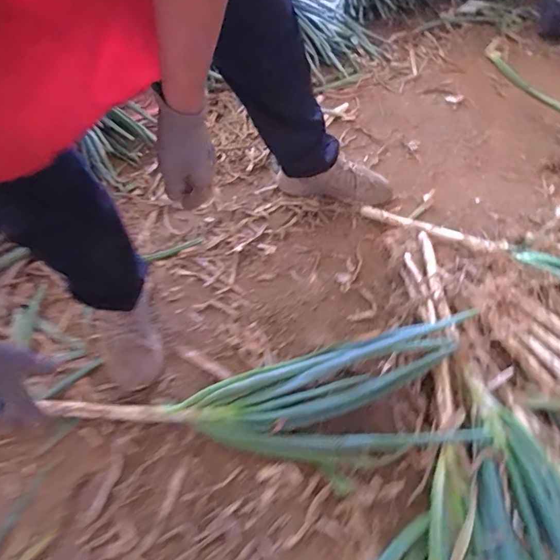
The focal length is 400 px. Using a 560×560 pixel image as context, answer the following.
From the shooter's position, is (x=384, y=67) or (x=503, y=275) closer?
(x=503, y=275)

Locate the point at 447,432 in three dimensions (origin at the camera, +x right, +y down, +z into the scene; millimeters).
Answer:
(252, 230, 607)

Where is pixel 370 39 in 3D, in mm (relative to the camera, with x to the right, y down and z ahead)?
(282, -749, 1256)

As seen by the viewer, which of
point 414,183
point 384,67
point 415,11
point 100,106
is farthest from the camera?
point 415,11

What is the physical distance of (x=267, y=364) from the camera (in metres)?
0.725

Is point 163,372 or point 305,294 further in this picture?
point 305,294

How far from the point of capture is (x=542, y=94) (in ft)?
3.653

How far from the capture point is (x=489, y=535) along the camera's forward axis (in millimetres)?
537

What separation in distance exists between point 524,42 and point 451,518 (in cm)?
136.1

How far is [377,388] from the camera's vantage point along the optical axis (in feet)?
2.177

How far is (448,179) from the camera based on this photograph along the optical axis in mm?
956

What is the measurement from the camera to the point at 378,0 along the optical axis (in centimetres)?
131.1

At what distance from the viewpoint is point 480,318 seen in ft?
2.280

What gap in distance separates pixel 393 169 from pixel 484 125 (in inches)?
11.79

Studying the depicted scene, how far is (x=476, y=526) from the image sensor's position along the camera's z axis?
546 mm

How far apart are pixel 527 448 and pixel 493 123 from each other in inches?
33.43

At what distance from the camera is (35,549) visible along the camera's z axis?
0.601 meters

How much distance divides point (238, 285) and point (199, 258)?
11.2 cm

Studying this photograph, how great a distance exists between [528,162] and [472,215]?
0.242 meters

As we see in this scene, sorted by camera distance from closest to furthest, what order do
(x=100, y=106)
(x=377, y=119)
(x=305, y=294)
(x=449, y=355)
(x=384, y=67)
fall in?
1. (x=100, y=106)
2. (x=449, y=355)
3. (x=305, y=294)
4. (x=377, y=119)
5. (x=384, y=67)

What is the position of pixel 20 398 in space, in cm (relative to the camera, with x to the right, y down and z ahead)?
(-29.7, 13.5, 46.4)

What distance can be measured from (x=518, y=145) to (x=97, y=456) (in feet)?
3.801

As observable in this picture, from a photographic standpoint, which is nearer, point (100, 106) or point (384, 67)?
point (100, 106)
